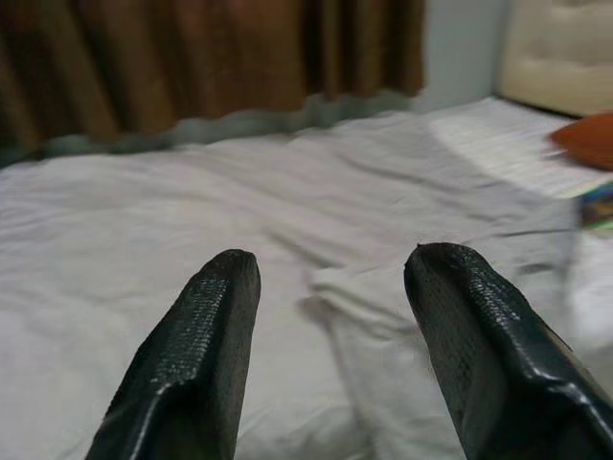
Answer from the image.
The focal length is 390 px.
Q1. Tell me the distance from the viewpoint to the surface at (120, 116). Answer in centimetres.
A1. I'd say 104.1 cm.

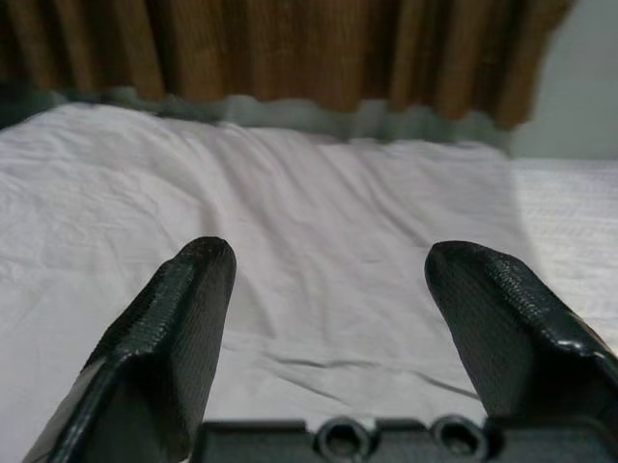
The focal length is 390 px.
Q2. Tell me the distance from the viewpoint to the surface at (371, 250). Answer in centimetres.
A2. I'd say 62.0 cm.

